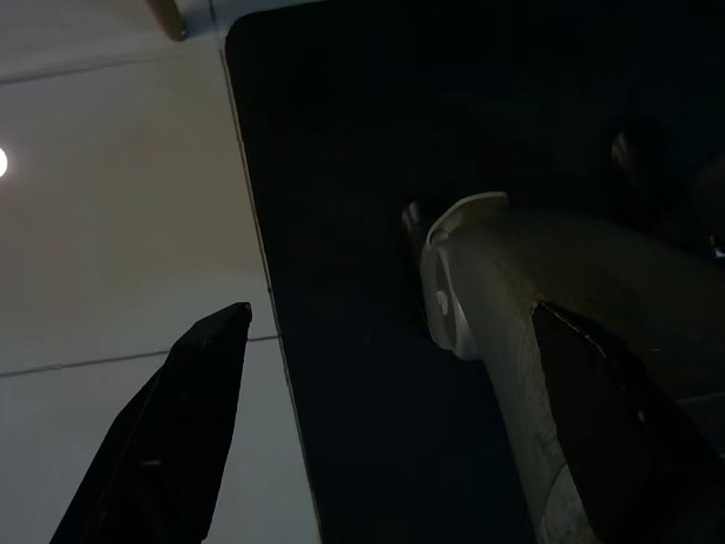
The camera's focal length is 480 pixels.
From the viewpoint of this photo, the spot at column 283, row 307 is 0.642 metres away.
The distance from the camera to the spot at column 311, row 419 comes out to 0.664 metres.
Judging by eye, the spot at column 309, row 524 is 0.702 metres from the camera.
